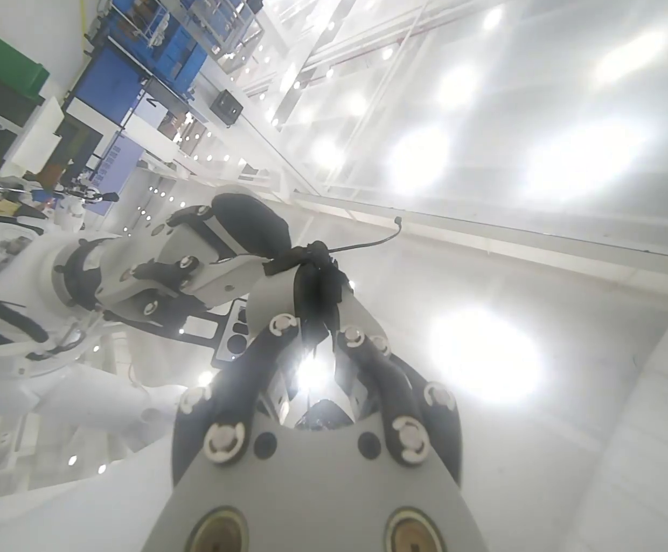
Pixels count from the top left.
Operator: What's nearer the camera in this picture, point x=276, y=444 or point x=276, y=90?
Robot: point x=276, y=444
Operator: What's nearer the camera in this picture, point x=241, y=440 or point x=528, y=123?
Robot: point x=241, y=440
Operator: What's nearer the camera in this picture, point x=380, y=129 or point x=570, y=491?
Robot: point x=570, y=491
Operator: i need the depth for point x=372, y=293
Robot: 300 centimeters
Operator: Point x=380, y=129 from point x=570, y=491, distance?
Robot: 413 centimeters
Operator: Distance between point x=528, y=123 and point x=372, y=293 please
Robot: 231 centimeters
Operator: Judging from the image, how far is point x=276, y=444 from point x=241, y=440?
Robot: 1 centimeter
